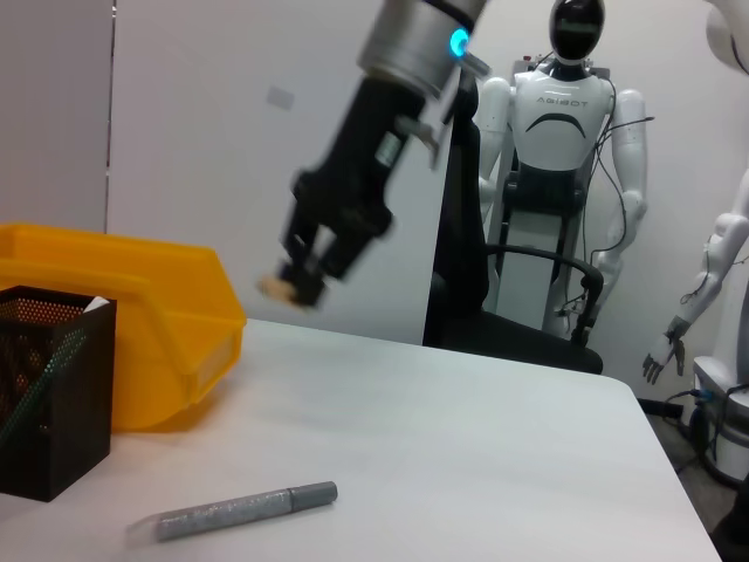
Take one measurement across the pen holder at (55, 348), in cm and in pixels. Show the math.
Actual size ≈ 13.0 cm
Opposite edges: (57, 293), (57, 494)
Size in pixels = 494 − 293 = 201 px
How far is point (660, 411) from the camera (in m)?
2.866
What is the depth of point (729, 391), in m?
2.404
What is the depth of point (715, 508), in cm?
216.7
